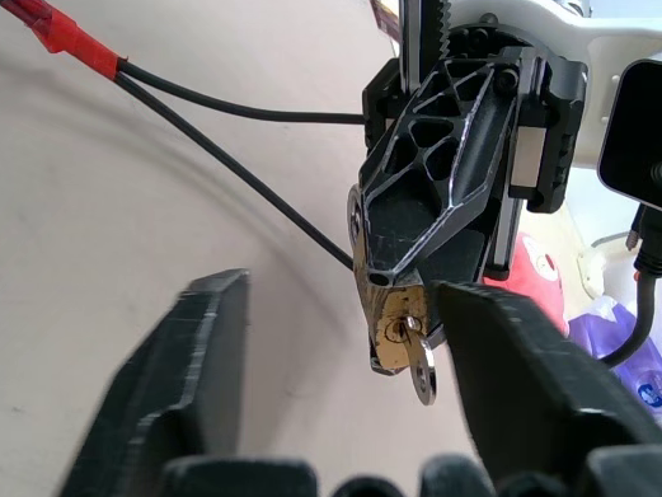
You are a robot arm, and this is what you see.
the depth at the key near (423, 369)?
0.122 meters
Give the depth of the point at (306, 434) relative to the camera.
0.206 meters
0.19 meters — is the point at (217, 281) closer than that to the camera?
Yes
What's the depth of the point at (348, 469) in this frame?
0.212 meters
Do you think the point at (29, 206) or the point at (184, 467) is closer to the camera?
The point at (184, 467)
